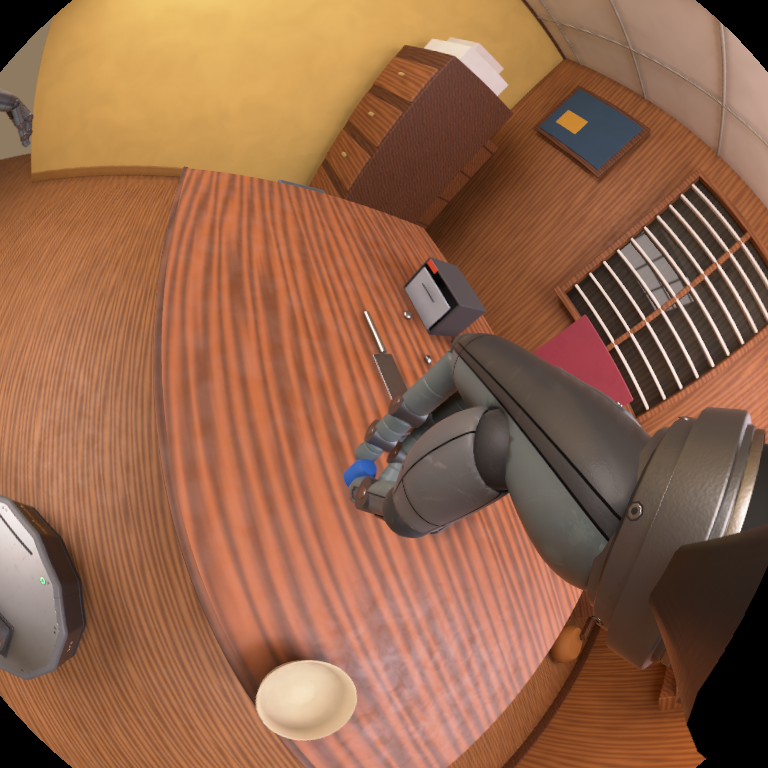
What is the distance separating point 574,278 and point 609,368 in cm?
100.8

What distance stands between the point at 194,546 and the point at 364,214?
1114 mm

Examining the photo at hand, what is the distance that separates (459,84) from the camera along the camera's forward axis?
1123 millimetres

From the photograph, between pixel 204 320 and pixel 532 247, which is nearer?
pixel 204 320

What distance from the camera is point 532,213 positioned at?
2103 millimetres

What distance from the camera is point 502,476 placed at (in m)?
0.08

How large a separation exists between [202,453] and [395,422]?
311 mm

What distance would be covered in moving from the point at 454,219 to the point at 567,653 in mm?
3973

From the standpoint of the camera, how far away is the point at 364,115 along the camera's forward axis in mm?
1534

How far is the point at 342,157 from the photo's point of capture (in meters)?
1.76

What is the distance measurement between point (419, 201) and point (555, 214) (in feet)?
3.85

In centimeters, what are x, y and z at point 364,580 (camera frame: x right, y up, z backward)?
(-2.9, -29.2, -37.6)

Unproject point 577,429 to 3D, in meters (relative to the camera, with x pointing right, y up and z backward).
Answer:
(0.046, -0.011, -0.060)

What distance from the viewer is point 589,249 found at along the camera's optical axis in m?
1.79

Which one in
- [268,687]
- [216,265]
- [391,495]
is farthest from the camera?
[216,265]

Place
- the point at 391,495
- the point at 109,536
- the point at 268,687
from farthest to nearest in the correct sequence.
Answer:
the point at 109,536, the point at 268,687, the point at 391,495

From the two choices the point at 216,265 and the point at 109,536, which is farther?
the point at 109,536

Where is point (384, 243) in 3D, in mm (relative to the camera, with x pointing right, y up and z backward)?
(2, 481, -944)

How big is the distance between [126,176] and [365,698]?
121.50 inches

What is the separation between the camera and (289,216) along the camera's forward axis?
730mm

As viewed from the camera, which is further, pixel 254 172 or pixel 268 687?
pixel 254 172

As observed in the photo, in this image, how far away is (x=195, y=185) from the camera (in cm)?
58.3

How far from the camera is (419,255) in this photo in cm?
105.1
